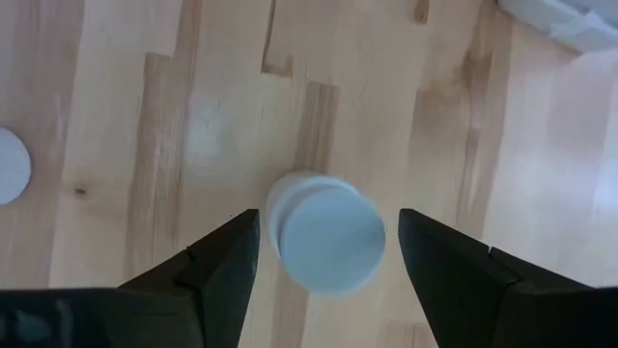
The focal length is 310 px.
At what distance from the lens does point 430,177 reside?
182 millimetres

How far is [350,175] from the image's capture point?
0.17 m

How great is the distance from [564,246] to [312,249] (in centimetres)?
19.4

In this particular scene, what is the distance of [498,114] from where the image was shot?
0.18 metres

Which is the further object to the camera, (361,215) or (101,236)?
(101,236)

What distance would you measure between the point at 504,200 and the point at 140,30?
0.732ft

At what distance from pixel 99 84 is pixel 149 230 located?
7.6cm

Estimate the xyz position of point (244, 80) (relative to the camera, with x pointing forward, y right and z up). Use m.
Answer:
(0.163, -0.033, 0.048)

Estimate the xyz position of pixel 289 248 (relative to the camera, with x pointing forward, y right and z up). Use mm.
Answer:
(95, -6, -23)

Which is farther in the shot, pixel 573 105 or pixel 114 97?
pixel 573 105

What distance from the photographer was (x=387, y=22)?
0.17m

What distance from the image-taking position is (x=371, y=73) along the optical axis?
17.2cm

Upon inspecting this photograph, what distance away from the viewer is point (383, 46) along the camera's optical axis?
0.17 meters

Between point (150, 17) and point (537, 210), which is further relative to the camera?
point (537, 210)

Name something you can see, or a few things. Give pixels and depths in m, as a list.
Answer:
- pill bottle (323,237): 0.096 m

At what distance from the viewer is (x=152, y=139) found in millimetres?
158

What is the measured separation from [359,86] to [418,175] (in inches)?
2.39

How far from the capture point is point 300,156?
17.0 centimetres
